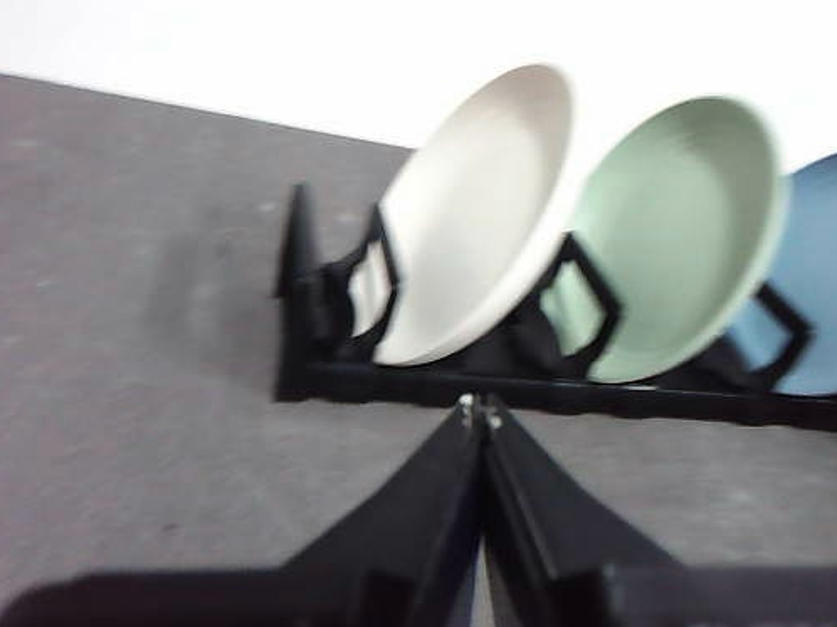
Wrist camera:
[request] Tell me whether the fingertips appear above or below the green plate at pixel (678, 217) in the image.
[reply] below
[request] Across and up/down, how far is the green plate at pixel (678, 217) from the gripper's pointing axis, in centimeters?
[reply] 13.3 to the right, then 7.6 down
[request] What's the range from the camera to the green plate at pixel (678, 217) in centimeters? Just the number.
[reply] 51.2
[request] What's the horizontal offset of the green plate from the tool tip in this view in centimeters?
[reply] 13.3 to the right
